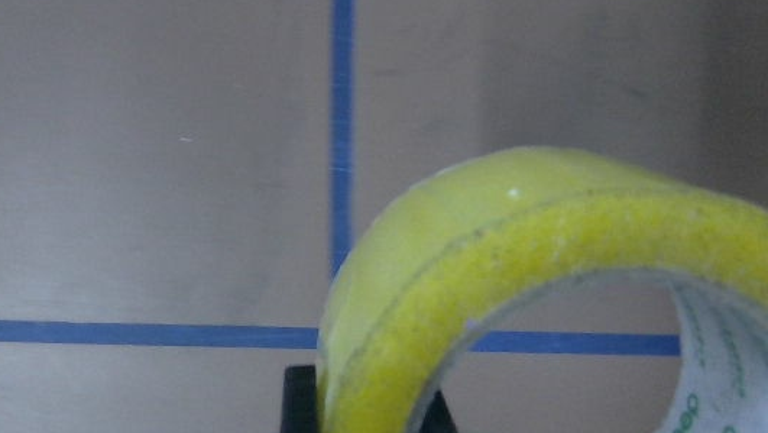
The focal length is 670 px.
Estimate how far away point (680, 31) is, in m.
0.296
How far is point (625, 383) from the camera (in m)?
0.311
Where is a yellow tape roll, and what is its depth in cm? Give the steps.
Location: (509, 223)
Edge pixels: (320, 402), (690, 186)
Size in the image = √((690 - 320)² + (402 - 186)²) = 428 px
Physical size ≈ 8.0 cm
Depth = focal length · physical size / size in the image = 670 · 8.0 / 428 = 12.5 cm
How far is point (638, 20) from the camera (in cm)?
29.6
